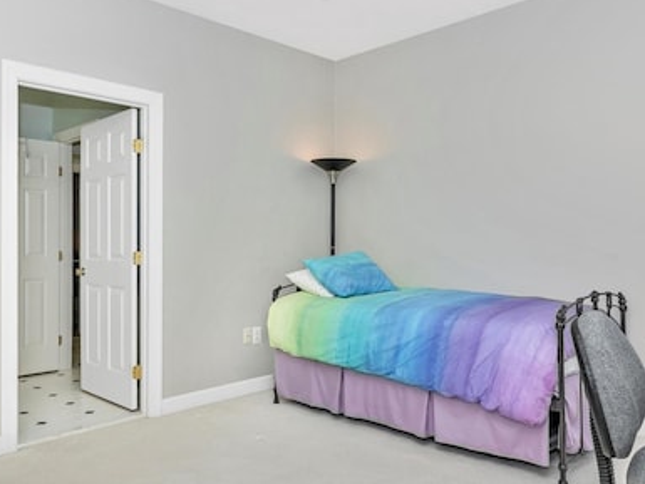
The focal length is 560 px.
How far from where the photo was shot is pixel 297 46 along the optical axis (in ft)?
15.1

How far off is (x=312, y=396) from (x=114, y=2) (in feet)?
9.48

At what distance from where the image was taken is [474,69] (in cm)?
409

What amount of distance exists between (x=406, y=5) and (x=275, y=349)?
2.59 m

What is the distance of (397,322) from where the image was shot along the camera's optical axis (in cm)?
333

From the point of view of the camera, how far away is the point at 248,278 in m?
4.31

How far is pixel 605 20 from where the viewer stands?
3479 mm

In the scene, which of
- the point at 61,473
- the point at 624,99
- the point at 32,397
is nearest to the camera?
the point at 61,473

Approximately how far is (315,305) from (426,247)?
3.62ft

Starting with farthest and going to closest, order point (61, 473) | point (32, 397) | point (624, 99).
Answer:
point (32, 397)
point (624, 99)
point (61, 473)

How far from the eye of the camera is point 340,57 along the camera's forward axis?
16.1ft

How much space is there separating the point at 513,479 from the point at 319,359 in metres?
1.34

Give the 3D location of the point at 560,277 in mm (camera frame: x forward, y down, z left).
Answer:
(3702, 223, -1526)

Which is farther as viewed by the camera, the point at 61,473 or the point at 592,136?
the point at 592,136

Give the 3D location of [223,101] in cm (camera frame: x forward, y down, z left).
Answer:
(411, -105, 74)

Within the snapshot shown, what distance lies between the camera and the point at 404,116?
14.8 ft

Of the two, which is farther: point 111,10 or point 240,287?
point 240,287

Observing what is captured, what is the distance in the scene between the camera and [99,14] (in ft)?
11.1

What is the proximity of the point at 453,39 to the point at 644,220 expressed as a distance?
1.85 metres

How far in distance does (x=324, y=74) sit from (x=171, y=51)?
1550 mm

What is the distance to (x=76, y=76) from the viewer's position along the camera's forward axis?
3286mm

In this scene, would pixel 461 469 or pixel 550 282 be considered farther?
pixel 550 282

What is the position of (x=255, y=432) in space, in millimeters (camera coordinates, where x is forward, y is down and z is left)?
(3438, 1162, 414)
